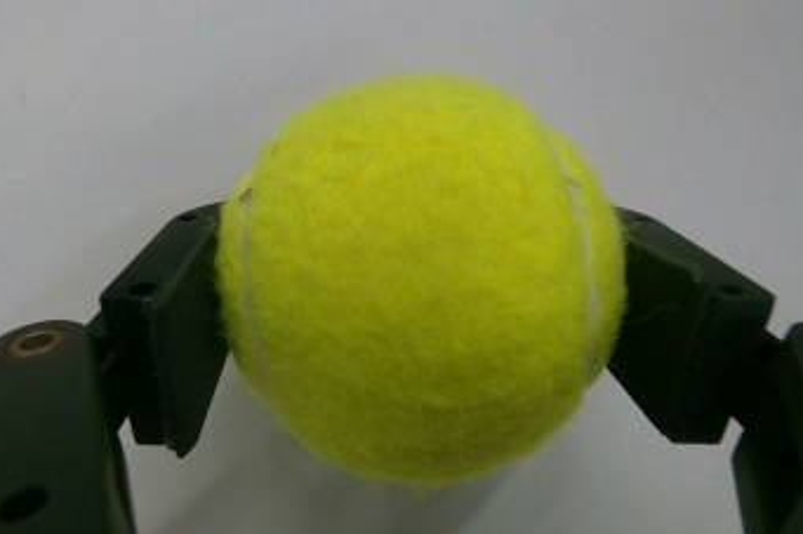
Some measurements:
Input: Let's figure out how wide the fuzzy yellow-green tennis ball is. [millimetres] Roughly is fine. Spell it out.
Output: Sixty-five millimetres.
